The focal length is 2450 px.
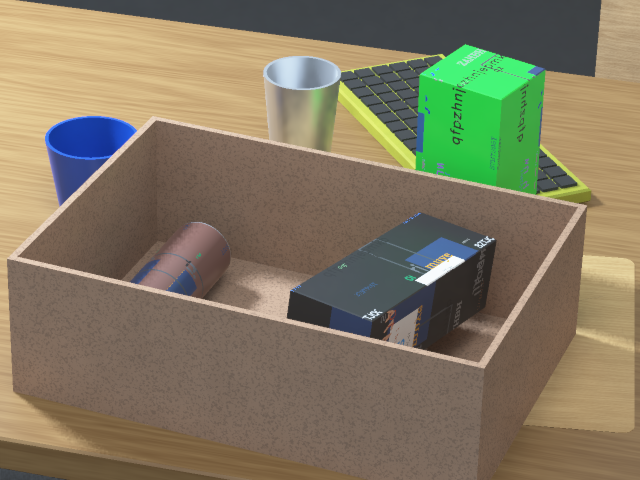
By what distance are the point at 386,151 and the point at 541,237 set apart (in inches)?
13.31

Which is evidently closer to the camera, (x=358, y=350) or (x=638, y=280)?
(x=358, y=350)

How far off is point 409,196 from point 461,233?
0.214ft

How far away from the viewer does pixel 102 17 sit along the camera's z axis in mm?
2516

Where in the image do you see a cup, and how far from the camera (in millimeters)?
(302, 101), 2136 millimeters

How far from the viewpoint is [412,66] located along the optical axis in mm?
2394

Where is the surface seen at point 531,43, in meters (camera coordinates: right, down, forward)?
(0.361, -0.335, 4.178)

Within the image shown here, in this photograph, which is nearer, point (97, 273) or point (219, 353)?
point (219, 353)

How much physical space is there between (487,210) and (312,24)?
7.486 ft

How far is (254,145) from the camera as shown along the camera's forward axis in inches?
79.92

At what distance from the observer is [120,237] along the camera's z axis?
203.5 cm

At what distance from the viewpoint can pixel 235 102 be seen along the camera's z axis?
7.725ft

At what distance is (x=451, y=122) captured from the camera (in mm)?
1987

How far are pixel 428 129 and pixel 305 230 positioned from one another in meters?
0.139

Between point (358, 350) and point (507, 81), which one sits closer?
point (358, 350)

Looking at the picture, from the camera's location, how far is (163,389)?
6.080 ft

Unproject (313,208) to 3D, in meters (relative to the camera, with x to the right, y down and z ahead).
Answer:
(-0.005, -0.026, 2.037)

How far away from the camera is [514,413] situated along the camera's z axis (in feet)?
6.079
